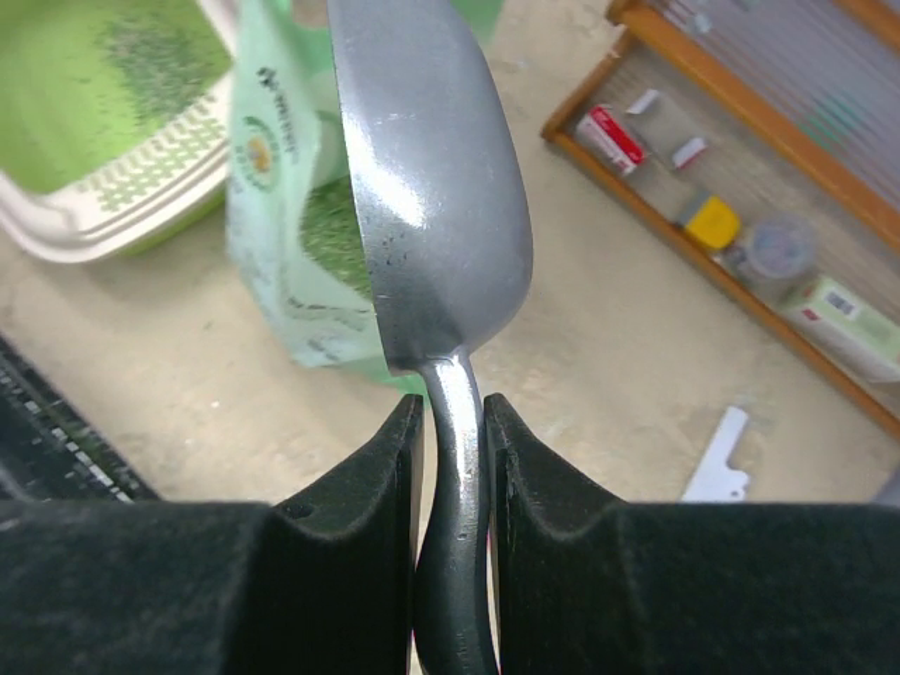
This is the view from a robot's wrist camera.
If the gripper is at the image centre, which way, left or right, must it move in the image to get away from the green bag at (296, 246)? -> right
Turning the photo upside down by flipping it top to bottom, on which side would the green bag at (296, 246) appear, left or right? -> left
